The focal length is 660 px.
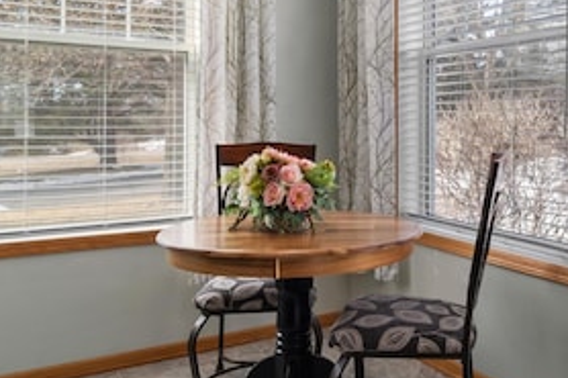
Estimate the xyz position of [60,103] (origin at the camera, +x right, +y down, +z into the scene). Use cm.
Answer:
(-97, -39, 323)

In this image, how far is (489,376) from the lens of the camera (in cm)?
272

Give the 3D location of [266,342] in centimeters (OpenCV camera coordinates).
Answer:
(-7, 79, 359)

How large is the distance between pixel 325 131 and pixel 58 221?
1.38m

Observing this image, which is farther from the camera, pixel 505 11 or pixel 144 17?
pixel 144 17

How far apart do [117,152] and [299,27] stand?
3.69 ft

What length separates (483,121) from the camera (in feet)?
9.25

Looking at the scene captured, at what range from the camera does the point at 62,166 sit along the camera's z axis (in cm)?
327

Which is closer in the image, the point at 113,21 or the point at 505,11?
the point at 505,11

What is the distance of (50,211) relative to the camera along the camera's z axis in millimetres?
3296

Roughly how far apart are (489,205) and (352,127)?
5.15ft

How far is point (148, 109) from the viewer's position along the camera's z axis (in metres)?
3.39

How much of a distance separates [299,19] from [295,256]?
1.94 metres

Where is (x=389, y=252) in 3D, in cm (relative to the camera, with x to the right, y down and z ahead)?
(35, 21, 220)

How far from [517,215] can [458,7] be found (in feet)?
3.27

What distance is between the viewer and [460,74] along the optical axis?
2936 mm

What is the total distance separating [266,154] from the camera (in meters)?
2.38

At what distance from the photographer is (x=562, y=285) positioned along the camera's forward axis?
232 cm

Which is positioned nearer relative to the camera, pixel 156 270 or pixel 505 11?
pixel 505 11

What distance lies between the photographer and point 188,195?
350 cm

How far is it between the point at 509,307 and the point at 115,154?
1.95 metres
